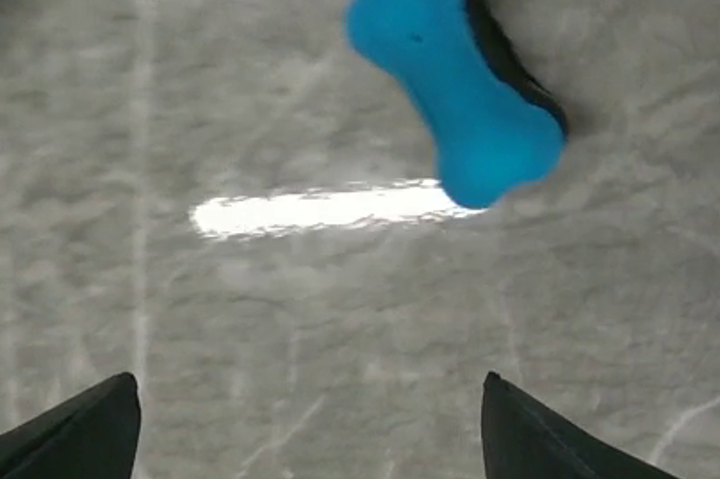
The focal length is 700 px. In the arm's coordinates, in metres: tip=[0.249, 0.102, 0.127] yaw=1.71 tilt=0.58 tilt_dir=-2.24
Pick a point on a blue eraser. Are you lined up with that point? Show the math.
Blue eraser: at (426, 25)
Going straight down, the gripper lands at: (452, 228)
Error right in the picture ≈ -0.005 m
Error up in the picture ≈ 0.066 m
Picture right, in the arm's axes = (cos(yaw), sin(yaw)) = (cos(1.71), sin(1.71)) = (-0.139, 0.990)
Picture up, in the arm's axes = (-sin(yaw), cos(yaw)) = (-0.990, -0.139)
Move = error right · picture right + error up · picture up = -0.005 · (-0.139, 0.990) + 0.066 · (-0.990, -0.139) = (-0.065, -0.014) m
Goal = tip + move = (0.249, 0.102) + (-0.065, -0.014) = (0.184, 0.088) m
Distance to move = √((-0.065)² + (-0.014)²) = 0.066 m
Lined up (within 0.02 m)? 0.066 ≥ 0.02, so no
